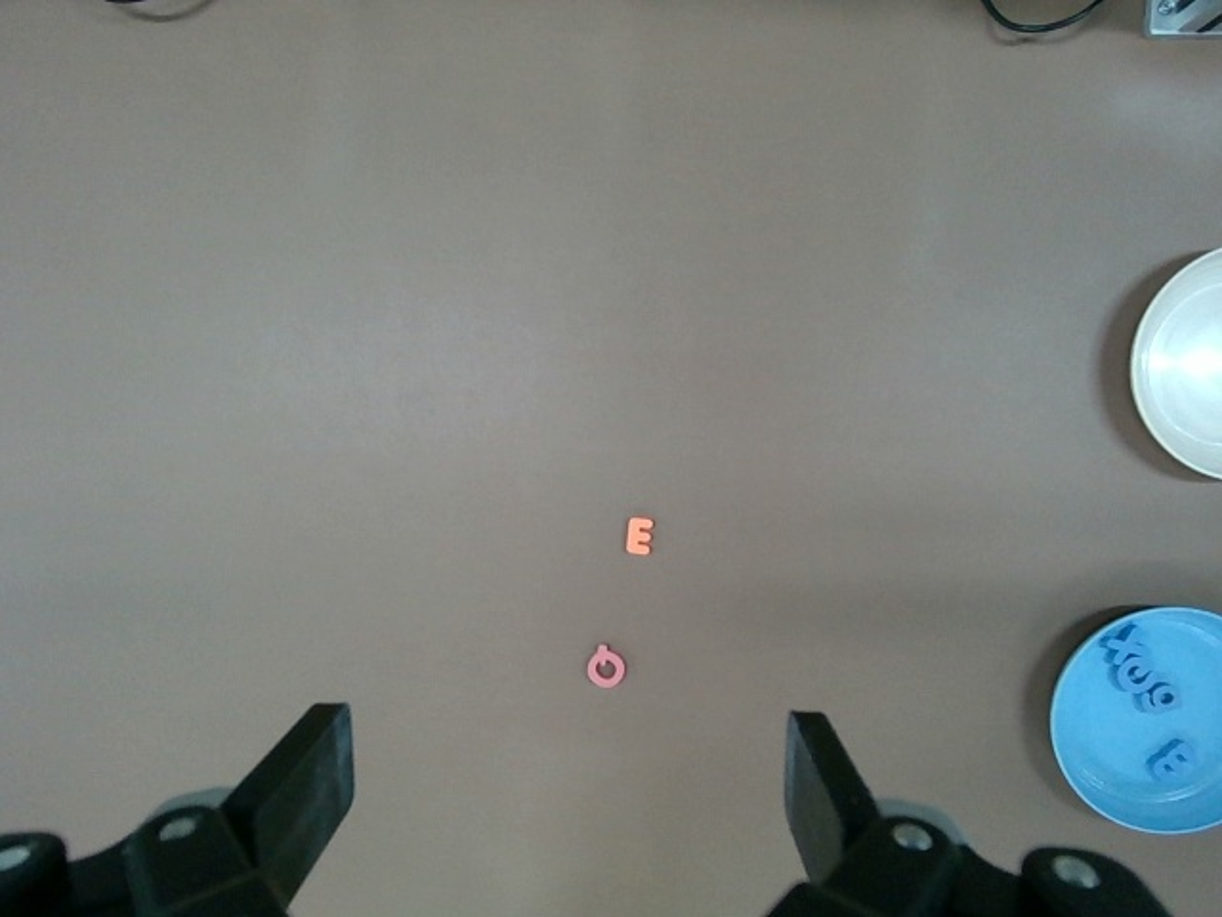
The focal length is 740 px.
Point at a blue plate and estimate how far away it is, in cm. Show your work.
Position in the image: (1138, 688)
Opposite edges: (1136, 614), (1136, 828)
Apparent span = 828 − 614 = 214 px
Physical span ≈ 18.4 cm
Depth = focal length × physical span ÷ apparent span = 740 × 18.4 ÷ 214 = 63.6 cm
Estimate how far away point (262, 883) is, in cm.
8.7
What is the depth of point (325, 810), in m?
0.14
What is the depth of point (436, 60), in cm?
64.7
